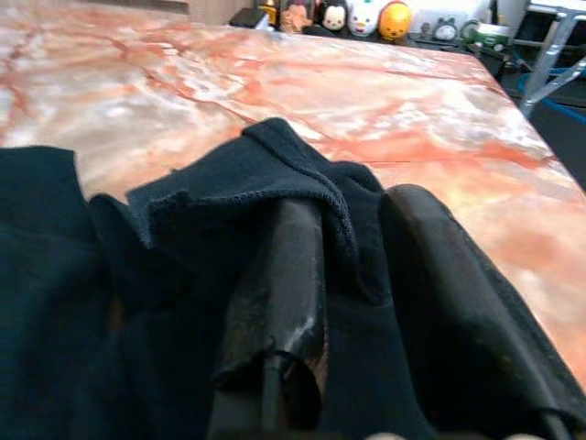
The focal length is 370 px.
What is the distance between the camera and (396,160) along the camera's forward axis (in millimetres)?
313

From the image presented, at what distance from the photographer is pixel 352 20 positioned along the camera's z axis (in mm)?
1179

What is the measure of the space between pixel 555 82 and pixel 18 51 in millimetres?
780

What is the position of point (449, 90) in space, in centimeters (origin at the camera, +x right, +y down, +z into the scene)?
(19.7, -15.8, 46.5)

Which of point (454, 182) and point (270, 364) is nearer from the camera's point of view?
point (270, 364)

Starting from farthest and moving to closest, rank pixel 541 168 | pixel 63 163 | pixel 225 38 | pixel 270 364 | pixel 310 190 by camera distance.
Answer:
pixel 225 38
pixel 541 168
pixel 63 163
pixel 310 190
pixel 270 364

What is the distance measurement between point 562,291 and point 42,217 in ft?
0.973

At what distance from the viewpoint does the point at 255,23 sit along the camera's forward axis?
0.998 metres

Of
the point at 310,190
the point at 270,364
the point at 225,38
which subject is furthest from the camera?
the point at 225,38

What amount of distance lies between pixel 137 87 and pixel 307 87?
18.4cm

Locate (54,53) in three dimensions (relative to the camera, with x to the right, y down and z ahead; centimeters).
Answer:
(-29.0, -19.5, 44.2)

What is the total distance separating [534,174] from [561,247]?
98 mm

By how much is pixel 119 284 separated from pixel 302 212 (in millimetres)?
122

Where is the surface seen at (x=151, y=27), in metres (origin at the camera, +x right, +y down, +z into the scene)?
(-0.220, -0.290, 0.565)

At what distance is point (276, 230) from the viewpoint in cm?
7.2

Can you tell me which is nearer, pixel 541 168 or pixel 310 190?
pixel 310 190

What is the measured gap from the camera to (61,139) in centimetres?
29.3

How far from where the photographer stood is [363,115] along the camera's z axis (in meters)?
0.379

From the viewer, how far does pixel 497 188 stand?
11.56 inches

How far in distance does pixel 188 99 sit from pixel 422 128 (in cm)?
23.7

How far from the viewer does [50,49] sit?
1.484 ft

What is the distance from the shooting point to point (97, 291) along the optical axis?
6.58 inches

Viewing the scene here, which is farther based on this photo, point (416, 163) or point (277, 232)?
point (416, 163)
